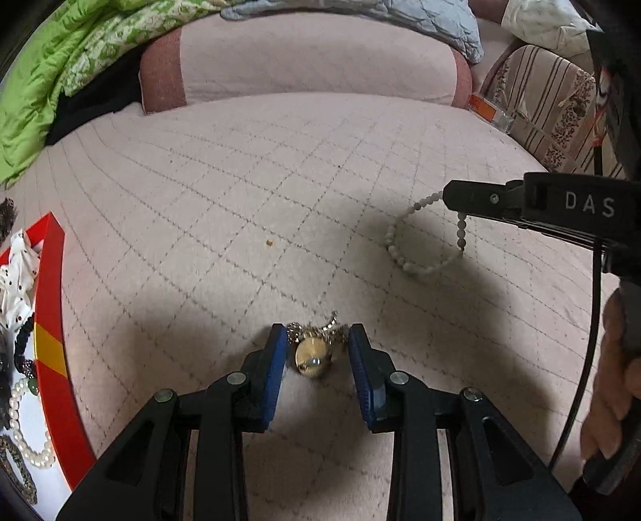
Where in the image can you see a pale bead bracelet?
[416,263]

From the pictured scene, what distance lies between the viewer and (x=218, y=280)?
137 mm

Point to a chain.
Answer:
[313, 356]

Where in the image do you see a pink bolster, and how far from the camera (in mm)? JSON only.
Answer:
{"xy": [304, 60], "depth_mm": 338}

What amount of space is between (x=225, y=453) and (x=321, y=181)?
0.642ft

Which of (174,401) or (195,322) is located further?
(195,322)

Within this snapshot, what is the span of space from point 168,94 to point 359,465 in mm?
550

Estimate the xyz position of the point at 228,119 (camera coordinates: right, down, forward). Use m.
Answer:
(-0.119, -0.195, 0.263)

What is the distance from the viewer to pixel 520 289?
15.9 centimetres

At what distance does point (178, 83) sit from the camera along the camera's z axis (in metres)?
0.294

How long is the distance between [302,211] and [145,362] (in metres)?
0.145

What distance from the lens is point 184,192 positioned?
176mm

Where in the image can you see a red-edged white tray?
[49, 321]

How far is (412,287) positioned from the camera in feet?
0.491

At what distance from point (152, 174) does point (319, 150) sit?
0.560 feet

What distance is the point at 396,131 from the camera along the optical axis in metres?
0.286

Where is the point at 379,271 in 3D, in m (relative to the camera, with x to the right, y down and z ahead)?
(0.039, 0.002, 0.154)

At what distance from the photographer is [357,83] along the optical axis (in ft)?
1.296

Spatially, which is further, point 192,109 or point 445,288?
point 192,109

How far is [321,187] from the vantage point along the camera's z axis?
0.194 m

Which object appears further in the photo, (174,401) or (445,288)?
(445,288)
